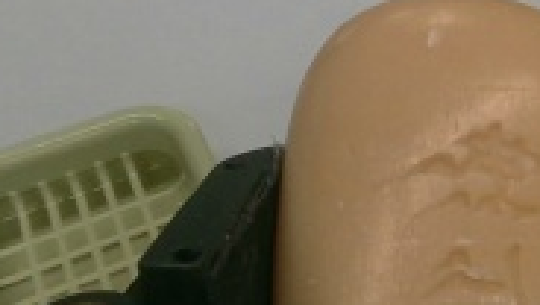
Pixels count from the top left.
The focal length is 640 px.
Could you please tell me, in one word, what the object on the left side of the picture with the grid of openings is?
Basket

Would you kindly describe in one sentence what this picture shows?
A large, smooth tan object with a raised design fills the right side, next to a dark gripper part, with a pale yellow-green plastic basket on the left against a plain grey surface.

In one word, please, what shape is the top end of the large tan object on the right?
Rounded

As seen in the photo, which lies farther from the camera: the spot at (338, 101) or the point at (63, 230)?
The point at (63, 230).

